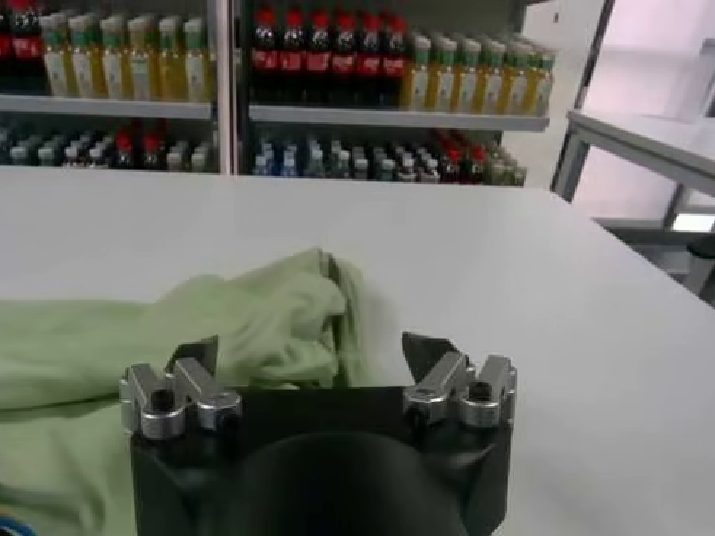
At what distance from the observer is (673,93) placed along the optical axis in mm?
2163

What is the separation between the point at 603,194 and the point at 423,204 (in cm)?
210.4

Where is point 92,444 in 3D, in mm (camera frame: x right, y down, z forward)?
(-125, 83, 214)

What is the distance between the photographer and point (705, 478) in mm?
255

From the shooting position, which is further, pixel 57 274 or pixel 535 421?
pixel 57 274

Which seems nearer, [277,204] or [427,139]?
[277,204]

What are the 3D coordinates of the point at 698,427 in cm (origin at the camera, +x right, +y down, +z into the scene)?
(19.5, 9.2, 28.7)

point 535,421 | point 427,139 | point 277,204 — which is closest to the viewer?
point 535,421

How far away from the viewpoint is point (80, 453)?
0.209 m

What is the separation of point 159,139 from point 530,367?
1.329m

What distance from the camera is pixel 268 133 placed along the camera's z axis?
1.563 metres

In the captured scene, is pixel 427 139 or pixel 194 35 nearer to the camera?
pixel 194 35

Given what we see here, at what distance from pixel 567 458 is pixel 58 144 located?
1546 millimetres

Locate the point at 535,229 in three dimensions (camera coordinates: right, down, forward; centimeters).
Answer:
(18.9, -4.1, 52.4)

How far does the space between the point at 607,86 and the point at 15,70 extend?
2.192 metres

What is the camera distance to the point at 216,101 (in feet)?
3.984

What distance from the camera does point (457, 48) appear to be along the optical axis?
53.16 inches

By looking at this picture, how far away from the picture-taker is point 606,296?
0.410m

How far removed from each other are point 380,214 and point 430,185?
12.7 cm

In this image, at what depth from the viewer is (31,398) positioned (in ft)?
0.770

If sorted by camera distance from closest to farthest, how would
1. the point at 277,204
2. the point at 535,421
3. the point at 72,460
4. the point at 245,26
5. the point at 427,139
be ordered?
the point at 72,460
the point at 535,421
the point at 277,204
the point at 245,26
the point at 427,139

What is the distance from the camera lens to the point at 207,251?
0.414m

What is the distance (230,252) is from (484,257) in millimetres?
233
